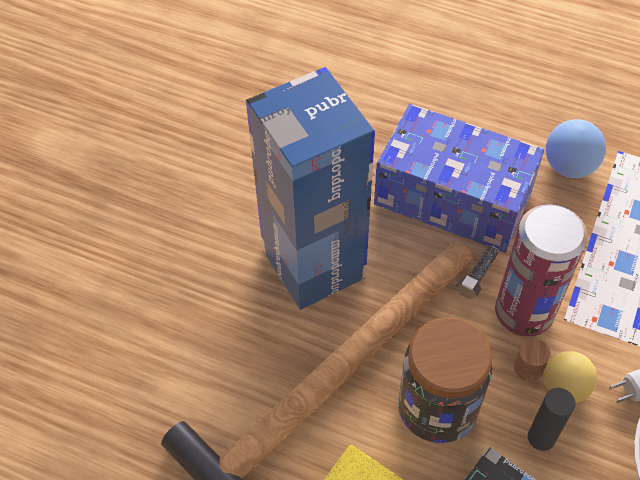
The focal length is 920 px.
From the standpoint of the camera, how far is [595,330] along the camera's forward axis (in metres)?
0.815

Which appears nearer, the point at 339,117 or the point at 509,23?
the point at 339,117

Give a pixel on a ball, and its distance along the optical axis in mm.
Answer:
(575,148), 865 mm

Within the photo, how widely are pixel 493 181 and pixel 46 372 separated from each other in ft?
1.406

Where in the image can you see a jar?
(444, 379)

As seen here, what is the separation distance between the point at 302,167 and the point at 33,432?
1.080ft

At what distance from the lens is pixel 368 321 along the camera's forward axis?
2.620 feet

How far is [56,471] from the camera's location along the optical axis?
74.9cm

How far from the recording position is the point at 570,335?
813 mm

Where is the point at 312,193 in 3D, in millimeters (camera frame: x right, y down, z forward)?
(-6, -35, 693)

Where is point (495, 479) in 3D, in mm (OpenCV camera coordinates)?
(137, 186, 715)

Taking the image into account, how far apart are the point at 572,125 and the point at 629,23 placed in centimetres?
22.8

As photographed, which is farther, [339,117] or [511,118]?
[511,118]

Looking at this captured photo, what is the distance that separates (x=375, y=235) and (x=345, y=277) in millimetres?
68

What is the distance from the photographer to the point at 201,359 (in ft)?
2.635

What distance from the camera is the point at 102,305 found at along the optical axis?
834 mm

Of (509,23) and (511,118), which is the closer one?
(511,118)

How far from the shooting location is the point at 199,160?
0.925 m

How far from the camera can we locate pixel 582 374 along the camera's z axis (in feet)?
2.451
